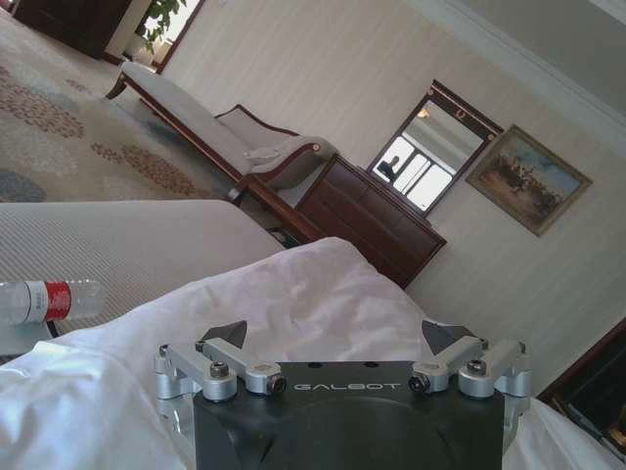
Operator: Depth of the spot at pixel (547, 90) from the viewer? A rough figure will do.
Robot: It's about 316 centimetres away.
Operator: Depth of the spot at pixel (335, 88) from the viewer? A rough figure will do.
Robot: It's about 355 centimetres away.
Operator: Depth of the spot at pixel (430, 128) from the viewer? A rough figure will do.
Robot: It's about 337 centimetres away.
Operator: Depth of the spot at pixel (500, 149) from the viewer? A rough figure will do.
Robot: It's about 328 centimetres away.
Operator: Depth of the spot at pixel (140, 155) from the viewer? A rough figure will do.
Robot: It's about 272 centimetres away.
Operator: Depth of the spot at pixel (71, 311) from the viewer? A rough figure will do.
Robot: It's about 60 centimetres away.
